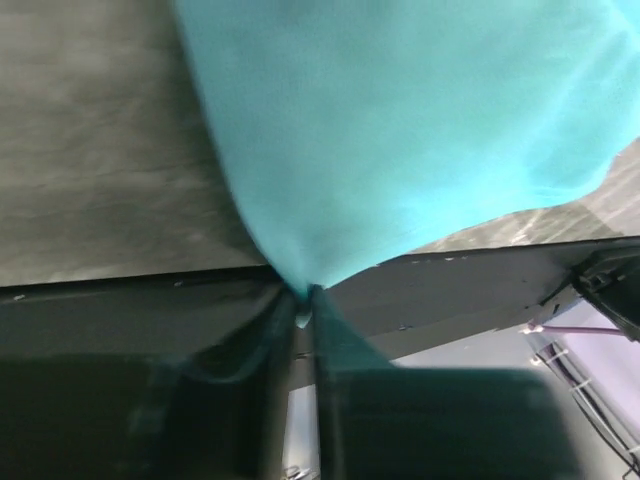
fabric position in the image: (x=400, y=131)
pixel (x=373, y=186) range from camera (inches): 5
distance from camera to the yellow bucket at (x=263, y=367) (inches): Not in this picture.
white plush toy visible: 0.
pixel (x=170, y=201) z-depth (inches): 4
